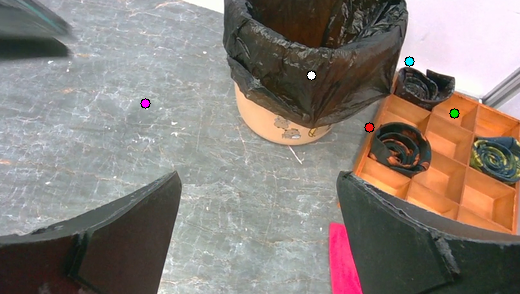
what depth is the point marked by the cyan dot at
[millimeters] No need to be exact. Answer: 668mm
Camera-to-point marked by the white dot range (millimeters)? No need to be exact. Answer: 326mm
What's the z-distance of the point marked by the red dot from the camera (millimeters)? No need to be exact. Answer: 571mm
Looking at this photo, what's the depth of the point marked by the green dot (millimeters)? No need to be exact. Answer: 597mm
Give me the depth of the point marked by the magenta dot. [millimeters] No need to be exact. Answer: 555mm
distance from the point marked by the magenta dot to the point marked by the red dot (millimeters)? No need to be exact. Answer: 454mm
